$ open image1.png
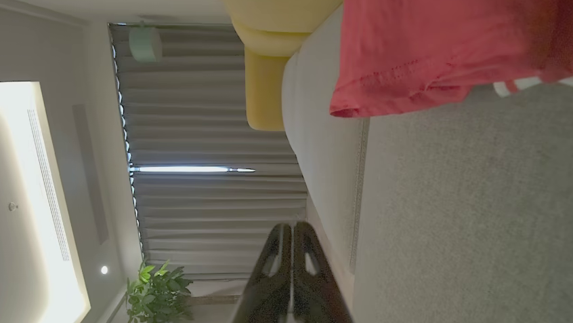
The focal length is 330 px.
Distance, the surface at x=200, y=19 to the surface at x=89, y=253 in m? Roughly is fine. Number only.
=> 2.6
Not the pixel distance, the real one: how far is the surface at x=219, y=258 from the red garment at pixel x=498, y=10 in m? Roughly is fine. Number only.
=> 4.3
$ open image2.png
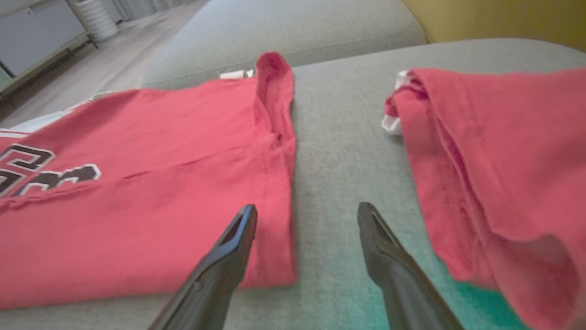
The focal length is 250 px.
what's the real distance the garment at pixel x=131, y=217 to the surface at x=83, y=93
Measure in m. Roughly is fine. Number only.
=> 2.0
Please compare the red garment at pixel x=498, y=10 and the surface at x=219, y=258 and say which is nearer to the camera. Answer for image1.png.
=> red garment at pixel x=498, y=10
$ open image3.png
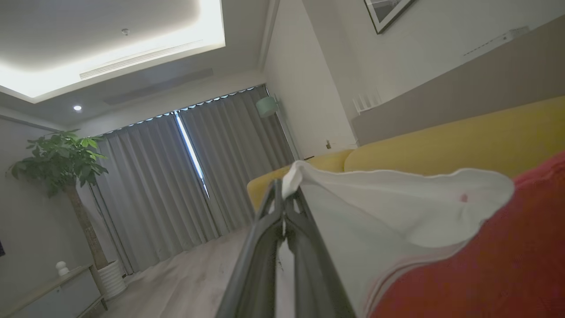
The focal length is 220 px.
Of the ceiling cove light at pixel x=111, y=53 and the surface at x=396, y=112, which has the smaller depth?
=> surface at x=396, y=112
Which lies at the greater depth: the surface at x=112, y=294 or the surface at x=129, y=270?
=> surface at x=129, y=270
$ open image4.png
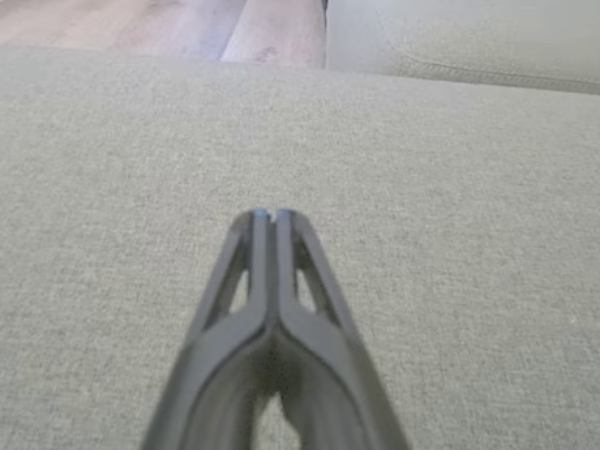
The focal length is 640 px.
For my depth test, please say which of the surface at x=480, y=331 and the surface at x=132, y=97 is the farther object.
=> surface at x=132, y=97
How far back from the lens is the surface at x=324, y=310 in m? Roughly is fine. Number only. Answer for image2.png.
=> 0.1
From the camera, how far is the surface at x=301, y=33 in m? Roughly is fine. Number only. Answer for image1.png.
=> 1.5
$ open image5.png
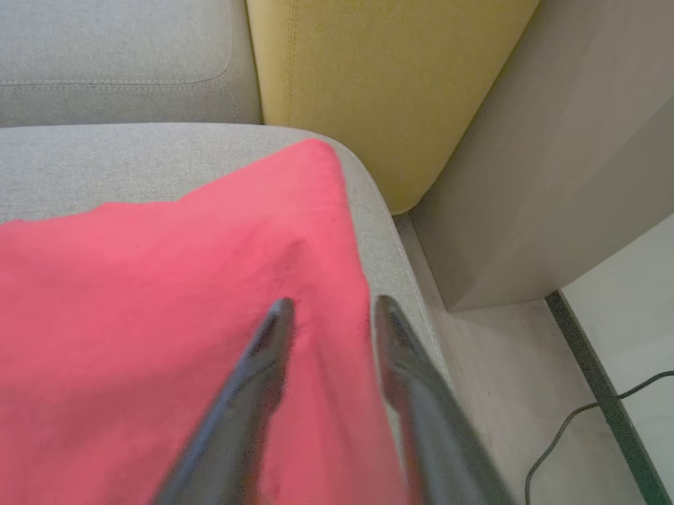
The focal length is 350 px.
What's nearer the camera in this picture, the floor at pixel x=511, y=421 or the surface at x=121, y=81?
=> surface at x=121, y=81
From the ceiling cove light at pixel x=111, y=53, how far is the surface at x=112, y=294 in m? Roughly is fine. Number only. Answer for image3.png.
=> 2.6
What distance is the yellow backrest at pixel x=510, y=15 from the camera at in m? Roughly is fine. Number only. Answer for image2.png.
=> 0.3
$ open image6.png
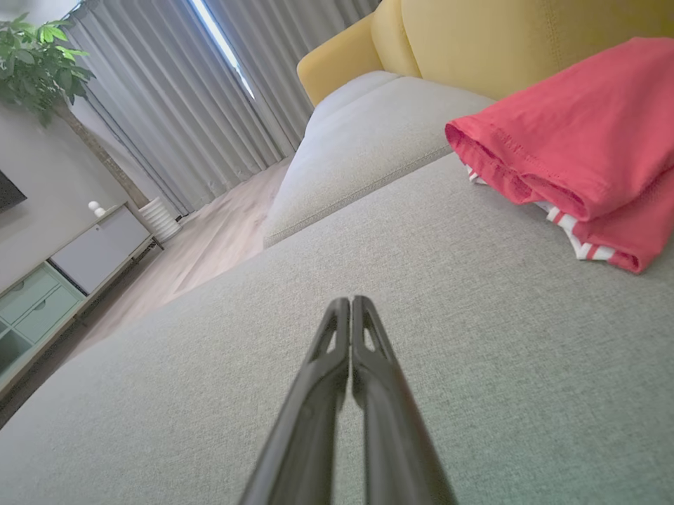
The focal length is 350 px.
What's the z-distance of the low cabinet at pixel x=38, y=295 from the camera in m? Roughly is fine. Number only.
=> 2.0
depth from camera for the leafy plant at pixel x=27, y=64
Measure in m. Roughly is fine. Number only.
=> 2.6
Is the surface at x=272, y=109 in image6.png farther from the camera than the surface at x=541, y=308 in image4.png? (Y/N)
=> Y
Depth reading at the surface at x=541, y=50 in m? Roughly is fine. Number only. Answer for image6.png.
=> 0.5
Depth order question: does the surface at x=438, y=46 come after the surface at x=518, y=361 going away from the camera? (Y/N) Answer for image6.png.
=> Y
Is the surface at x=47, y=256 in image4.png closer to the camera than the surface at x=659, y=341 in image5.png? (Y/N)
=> Y
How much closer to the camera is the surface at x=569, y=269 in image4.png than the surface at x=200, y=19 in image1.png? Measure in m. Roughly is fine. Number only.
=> 2.9
